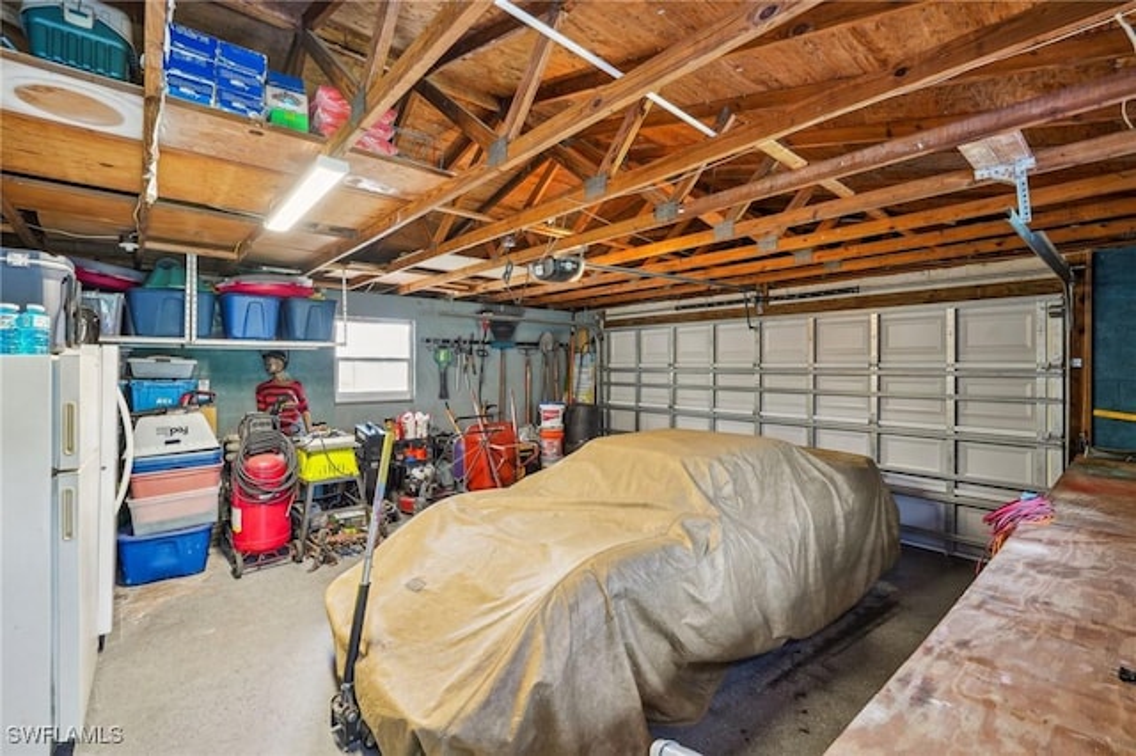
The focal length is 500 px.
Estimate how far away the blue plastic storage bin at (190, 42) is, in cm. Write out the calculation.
Edges: (169, 34), (216, 50)
Actual size ≈ 18.5 cm
Size in pixels = √((216 − 169)² + (50 − 34)²) = 50 px
Depth = focal length × actual size / size in pixels = 500 × 18.5 / 50 = 185.0 cm
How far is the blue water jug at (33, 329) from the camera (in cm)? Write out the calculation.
Edges: (33, 304), (33, 354)
Actual size ≈ 19.6 cm
Size in pixels = 354 − 304 = 50 px
Depth = focal length × actual size / size in pixels = 500 × 19.6 / 50 = 196.0 cm
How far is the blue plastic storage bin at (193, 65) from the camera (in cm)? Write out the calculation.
Edges: (166, 59), (216, 74)
Actual size ≈ 19.4 cm
Size in pixels = √((216 − 166)² + (74 − 59)²) = 52 px
Depth = focal length × actual size / size in pixels = 500 × 19.4 / 52 = 186.5 cm
